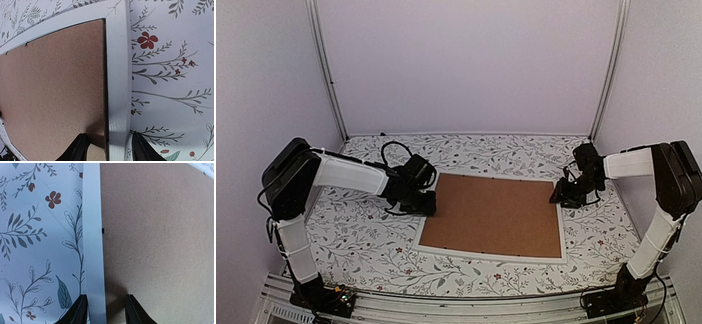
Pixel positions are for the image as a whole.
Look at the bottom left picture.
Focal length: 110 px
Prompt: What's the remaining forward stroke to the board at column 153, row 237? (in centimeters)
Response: 3.5 centimeters forward.

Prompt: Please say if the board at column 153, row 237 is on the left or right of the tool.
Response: Right, I think.

